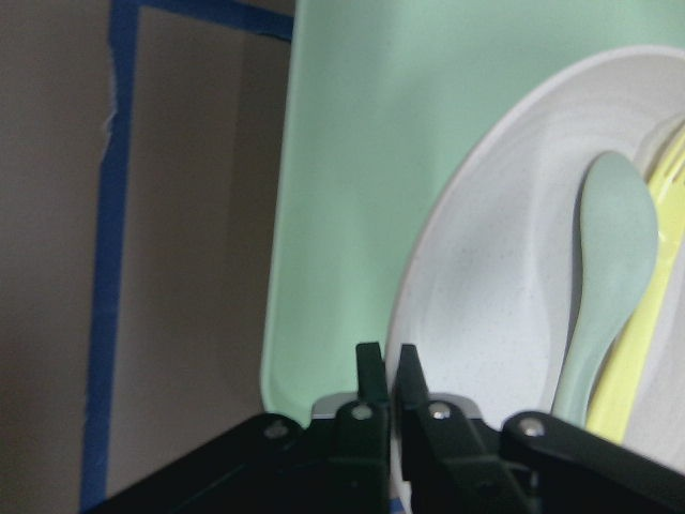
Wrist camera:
the surface at [600, 303] camera depth: 212mm
camera range to the surface at [107, 453]: 200mm
the surface at [385, 213] depth estimate: 221mm
